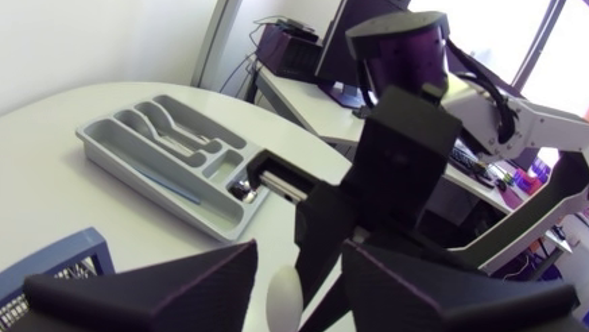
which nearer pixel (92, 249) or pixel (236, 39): pixel (92, 249)
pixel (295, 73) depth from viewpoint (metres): 1.38
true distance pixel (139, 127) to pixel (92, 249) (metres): 0.48
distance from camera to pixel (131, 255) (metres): 0.38
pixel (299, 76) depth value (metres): 1.40
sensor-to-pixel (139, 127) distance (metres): 0.58
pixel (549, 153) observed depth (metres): 1.71
